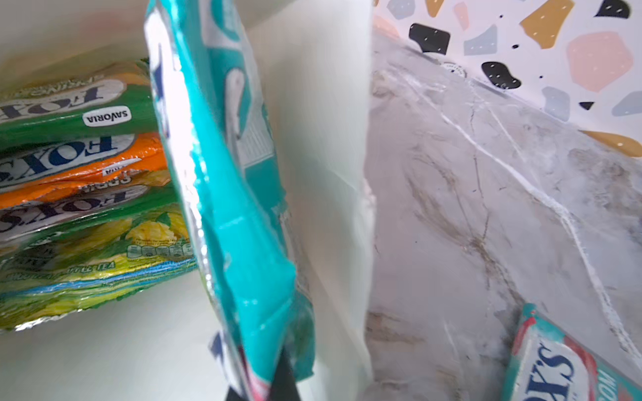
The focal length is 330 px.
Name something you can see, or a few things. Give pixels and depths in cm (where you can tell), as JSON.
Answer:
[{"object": "orange pouch", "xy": [51, 173], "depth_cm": 15.4}, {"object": "green pouch", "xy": [25, 121], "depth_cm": 14.1}, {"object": "green-yellow pouch", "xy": [81, 275], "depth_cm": 16.7}, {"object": "teal pouch", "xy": [232, 156]}]

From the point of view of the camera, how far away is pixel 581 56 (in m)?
0.410

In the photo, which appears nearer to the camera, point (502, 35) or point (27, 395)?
point (27, 395)

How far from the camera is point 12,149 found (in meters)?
0.155

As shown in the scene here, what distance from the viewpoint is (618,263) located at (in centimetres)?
35.0

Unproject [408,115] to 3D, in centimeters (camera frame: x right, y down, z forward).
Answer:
(9.8, -9.4, 40.4)

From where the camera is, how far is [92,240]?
0.607 ft

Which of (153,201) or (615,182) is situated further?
(615,182)

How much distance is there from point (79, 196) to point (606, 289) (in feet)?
1.356

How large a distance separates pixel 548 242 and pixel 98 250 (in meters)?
0.372

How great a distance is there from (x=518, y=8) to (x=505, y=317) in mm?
318

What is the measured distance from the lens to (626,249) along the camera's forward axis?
0.359 metres

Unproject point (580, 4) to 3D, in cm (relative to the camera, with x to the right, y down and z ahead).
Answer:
(26.3, -19.2, 37.9)

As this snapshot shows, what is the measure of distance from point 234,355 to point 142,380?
0.217 meters

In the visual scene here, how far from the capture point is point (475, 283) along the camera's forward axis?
31.6cm

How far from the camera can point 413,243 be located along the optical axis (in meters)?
0.324

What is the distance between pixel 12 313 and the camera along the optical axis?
15.3 cm

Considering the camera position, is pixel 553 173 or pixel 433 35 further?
pixel 433 35
